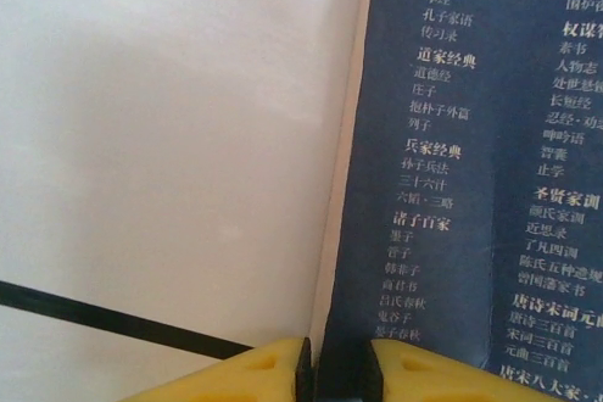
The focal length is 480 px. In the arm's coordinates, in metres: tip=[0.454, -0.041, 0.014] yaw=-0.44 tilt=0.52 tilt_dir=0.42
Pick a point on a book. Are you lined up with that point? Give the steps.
Book: pixel (528, 227)
Spot straight below the gripper: (339, 362)
Error right in the picture ≈ 0.032 m
Error up in the picture ≈ 0.027 m
Picture right, in the arm's axes = (cos(yaw), sin(yaw)) = (cos(-0.44), sin(-0.44)) = (0.905, -0.426)
Picture up, in the arm's axes = (-sin(yaw), cos(yaw)) = (0.426, 0.905)
Move = error right × picture right + error up × picture up = 0.032 × (0.905, -0.426) + 0.027 × (0.426, 0.905) = (0.040, 0.011) m
New position = tip + move = (0.454, -0.041) + (0.040, 0.011) = (0.494, -0.030) m
Distance to move = √(0.040² + 0.011²) = 0.041 m
Lined up (within 0.02 m)? 0.041 ≥ 0.02, so no
